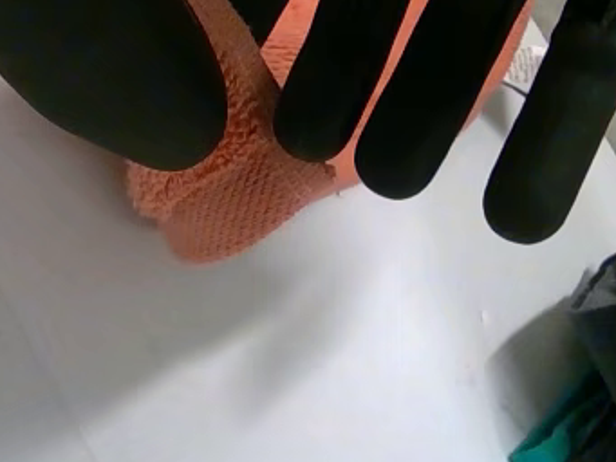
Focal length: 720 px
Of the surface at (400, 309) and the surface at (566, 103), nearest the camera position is the surface at (566, 103).
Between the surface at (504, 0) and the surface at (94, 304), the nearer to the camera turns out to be the surface at (504, 0).
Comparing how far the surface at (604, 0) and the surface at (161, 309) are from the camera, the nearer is the surface at (604, 0).
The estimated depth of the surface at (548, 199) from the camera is 118mm.
